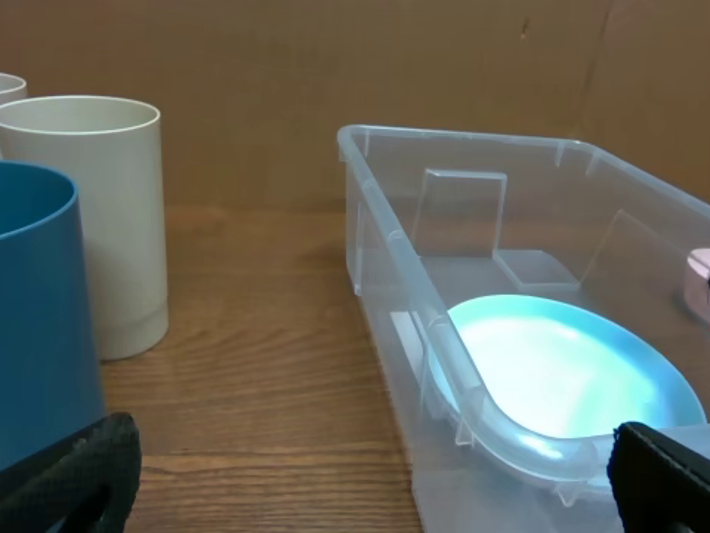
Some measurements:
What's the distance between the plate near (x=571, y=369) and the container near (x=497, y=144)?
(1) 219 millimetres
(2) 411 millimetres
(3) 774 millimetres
(1)
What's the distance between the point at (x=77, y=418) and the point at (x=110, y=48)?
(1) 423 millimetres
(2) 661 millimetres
(1)
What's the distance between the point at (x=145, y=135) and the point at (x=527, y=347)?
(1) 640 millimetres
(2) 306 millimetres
(2)
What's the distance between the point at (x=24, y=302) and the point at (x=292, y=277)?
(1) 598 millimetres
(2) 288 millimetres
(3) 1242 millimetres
(2)
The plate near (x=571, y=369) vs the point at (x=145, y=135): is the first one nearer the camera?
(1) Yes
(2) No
(2)
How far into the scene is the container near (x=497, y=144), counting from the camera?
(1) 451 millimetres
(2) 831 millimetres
(1)
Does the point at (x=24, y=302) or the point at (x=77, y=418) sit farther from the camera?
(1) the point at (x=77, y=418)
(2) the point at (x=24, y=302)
(1)
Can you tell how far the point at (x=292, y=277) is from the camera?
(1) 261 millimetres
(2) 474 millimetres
(2)
